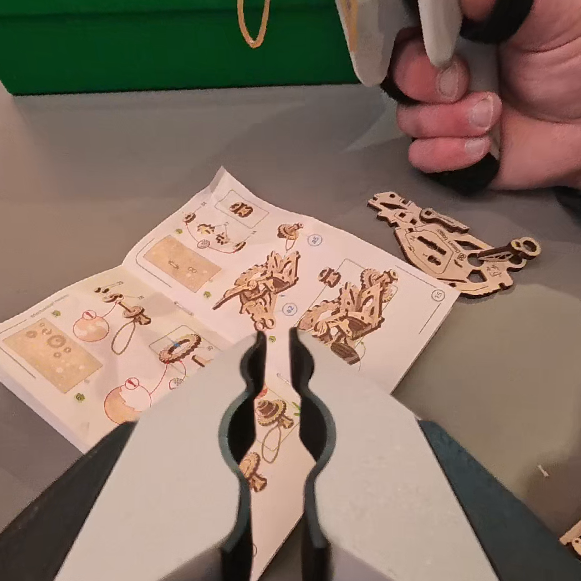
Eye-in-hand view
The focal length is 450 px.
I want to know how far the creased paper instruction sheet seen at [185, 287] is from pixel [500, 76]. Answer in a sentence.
The creased paper instruction sheet seen at [185, 287] and pixel [500, 76] sit about 20.0 centimetres from each other.
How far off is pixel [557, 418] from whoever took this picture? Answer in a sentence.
Seen from the camera, pixel [557, 418] lies at a depth of 21.5 centimetres.
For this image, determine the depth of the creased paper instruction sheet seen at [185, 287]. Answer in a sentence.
In camera coordinates, the creased paper instruction sheet seen at [185, 287] has a depth of 24.6 centimetres.
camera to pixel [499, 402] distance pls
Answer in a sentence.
In camera coordinates, pixel [499, 402] has a depth of 22.0 centimetres.
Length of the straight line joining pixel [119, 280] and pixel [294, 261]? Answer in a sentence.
The actual distance between pixel [119, 280] and pixel [294, 261] is close to 9.6 centimetres.
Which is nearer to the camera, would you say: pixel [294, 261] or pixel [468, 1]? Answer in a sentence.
Out of pixel [294, 261] and pixel [468, 1], closest to the camera is pixel [468, 1].
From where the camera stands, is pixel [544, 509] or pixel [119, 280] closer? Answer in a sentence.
Between pixel [544, 509] and pixel [119, 280], the one closer to the camera is pixel [544, 509].
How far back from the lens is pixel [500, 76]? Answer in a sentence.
The z-distance from the camera to pixel [500, 76] is 26.7 centimetres.
